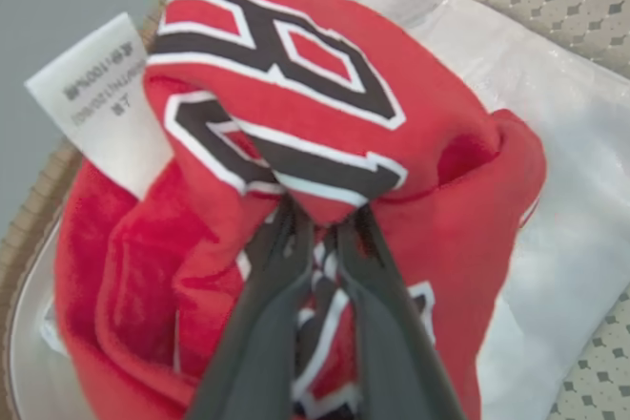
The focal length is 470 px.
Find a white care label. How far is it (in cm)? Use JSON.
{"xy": [88, 93], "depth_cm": 9.2}
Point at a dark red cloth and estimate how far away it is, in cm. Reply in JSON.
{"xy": [308, 105], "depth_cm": 9.1}
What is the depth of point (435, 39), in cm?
25.6
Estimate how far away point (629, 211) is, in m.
0.222
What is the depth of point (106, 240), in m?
0.098
